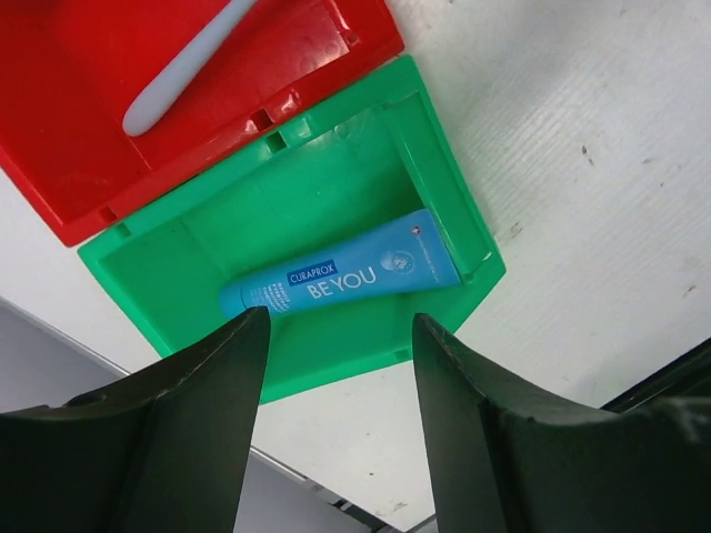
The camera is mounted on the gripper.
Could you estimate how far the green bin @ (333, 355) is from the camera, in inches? 8.8 inches, roughly.
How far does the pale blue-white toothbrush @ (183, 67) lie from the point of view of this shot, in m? Its depth is about 0.207 meters.
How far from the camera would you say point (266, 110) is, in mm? Roughly 161 millimeters.
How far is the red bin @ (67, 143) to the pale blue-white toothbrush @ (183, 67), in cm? The distance is about 7.2 centimeters.
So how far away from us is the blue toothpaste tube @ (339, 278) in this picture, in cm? Approximately 23.2 centimeters.
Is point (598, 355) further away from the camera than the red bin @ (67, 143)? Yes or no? yes
